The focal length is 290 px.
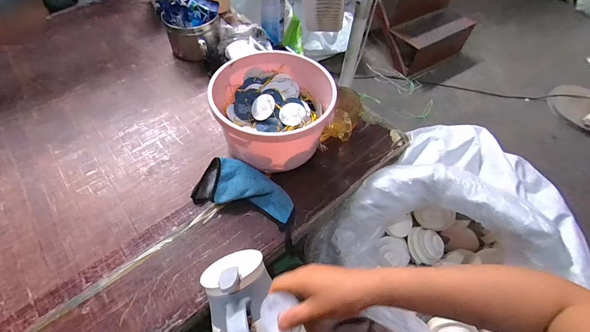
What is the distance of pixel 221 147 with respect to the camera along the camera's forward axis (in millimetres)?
597

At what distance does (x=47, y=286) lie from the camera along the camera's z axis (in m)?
0.433

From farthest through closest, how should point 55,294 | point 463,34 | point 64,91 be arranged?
point 463,34, point 64,91, point 55,294

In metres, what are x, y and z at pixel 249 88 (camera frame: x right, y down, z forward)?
(-0.093, -0.157, 0.585)

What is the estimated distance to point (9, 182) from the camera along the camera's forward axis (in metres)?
0.533

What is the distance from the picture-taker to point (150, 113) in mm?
649

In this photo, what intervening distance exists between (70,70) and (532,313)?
995mm

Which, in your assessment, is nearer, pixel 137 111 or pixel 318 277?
pixel 318 277

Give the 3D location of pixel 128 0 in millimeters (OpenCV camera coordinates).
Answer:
(-531, -530, 918)

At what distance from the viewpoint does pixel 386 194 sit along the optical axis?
0.546 meters

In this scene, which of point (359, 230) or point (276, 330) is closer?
point (276, 330)

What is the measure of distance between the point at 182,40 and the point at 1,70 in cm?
45.0

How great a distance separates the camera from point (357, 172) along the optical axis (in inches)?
22.65

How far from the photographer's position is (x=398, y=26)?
199.7cm

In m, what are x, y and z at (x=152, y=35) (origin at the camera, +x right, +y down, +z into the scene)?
(-0.411, -0.377, 0.829)

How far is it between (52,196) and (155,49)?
461 millimetres

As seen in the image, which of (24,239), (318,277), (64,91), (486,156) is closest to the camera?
(318,277)

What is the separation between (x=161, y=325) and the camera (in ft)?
1.359

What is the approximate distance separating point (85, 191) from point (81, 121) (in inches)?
7.45

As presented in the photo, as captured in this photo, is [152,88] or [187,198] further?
[152,88]

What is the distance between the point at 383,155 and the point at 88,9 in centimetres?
96.9

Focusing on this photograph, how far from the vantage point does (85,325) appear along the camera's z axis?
0.406 m

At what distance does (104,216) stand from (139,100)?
295mm
